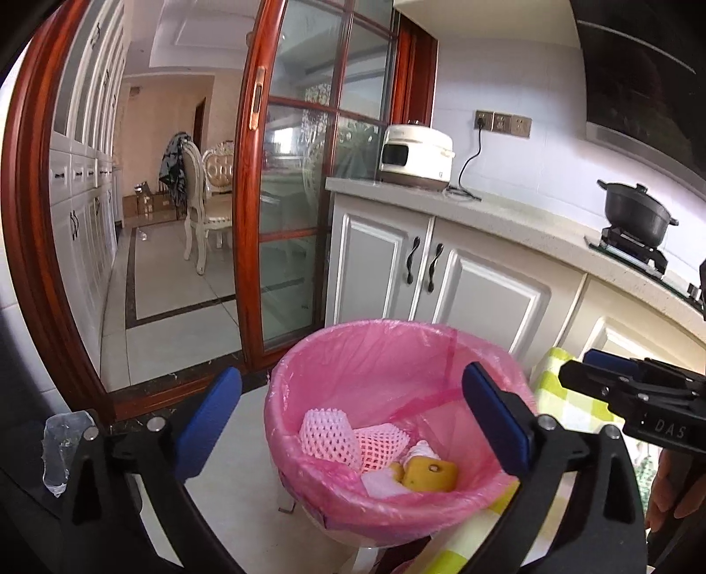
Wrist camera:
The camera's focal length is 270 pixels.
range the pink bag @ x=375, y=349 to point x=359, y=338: 2.9cm
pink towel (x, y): no pink towel in this image
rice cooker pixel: x=417, y=157
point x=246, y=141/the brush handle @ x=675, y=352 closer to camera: brush handle not found
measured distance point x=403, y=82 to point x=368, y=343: 126.1cm
